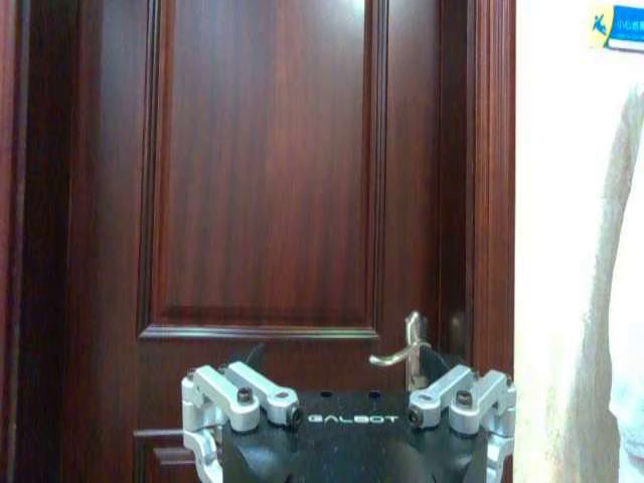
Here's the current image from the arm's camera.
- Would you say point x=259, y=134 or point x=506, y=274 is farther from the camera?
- Point x=259, y=134
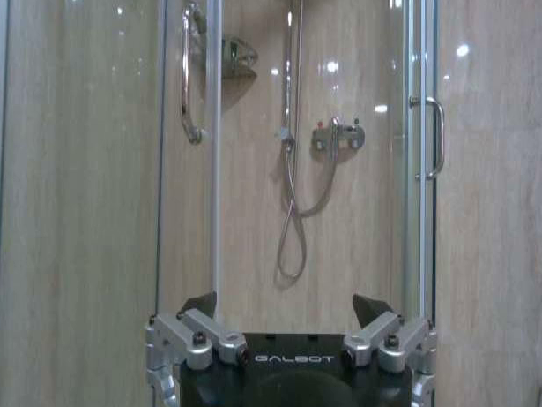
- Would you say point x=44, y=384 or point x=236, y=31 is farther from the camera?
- Point x=236, y=31
